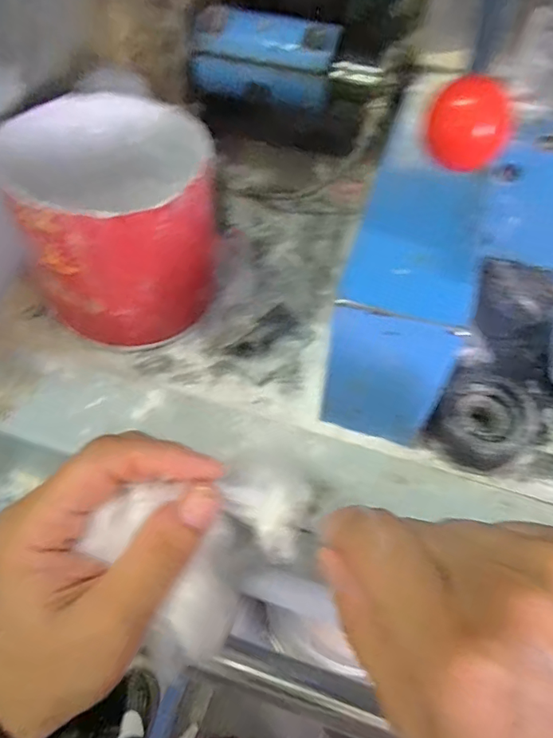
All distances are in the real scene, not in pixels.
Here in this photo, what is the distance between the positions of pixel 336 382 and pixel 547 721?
0.140 m

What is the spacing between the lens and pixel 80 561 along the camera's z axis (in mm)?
176

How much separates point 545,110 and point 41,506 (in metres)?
0.294

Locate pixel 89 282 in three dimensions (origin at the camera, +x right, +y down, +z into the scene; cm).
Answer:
(-9.0, -4.1, 24.5)

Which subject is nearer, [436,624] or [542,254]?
[436,624]

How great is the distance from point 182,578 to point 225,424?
0.090m

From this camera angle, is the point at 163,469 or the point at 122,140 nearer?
the point at 163,469

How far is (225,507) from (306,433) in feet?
0.259

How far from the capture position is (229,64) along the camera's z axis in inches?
14.23

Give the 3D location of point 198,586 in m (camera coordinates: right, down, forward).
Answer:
(-0.030, 0.083, 0.187)

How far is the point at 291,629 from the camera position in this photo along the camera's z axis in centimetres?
24.8

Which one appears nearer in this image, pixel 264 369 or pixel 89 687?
pixel 89 687

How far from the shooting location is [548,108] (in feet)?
0.856

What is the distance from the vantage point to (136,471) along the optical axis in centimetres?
18.1

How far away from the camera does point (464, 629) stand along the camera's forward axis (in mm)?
121

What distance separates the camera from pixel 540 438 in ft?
0.853

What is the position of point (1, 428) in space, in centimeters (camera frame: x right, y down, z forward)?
(-14.3, 3.1, 26.2)

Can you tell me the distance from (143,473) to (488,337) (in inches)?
8.56

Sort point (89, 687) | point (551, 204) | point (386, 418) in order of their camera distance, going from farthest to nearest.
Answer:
1. point (551, 204)
2. point (386, 418)
3. point (89, 687)

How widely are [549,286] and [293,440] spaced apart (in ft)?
0.670

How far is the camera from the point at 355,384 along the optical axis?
224 millimetres

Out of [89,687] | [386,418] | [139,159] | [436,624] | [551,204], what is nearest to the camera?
[436,624]

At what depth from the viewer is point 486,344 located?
295mm
